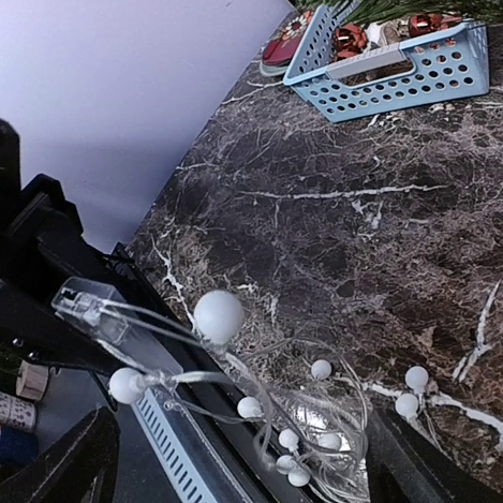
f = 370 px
direction to move the large white ball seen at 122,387 to reach the bulb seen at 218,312, left or right: right
If the robot picked up the blue basket seen at 448,58, it would carry it to the large white ball by moving it to the left in the frame.
toward the blue basket seen at 448,58, the camera-relative depth direction for the bulb: farther
For the blue basket seen at 448,58 versus the bulb in the camera frame, the vertical direction is up.
The vertical direction in the picture that takes the large white ball to the blue basket seen at 448,58 is up.
Distance to the camera of the blue basket seen at 448,58, compared with the large white ball: farther.
